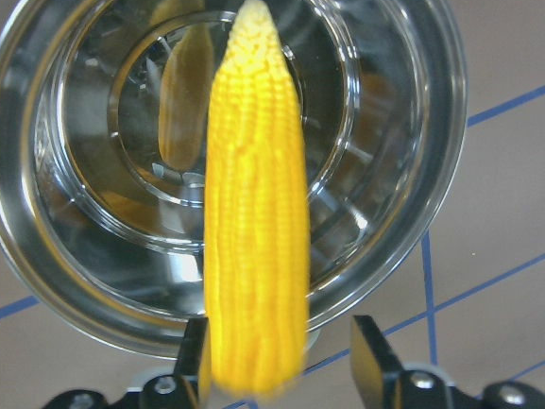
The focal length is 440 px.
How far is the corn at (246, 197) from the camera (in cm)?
22.9
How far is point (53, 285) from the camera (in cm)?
21.1
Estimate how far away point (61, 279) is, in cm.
21.5
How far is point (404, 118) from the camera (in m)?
0.252
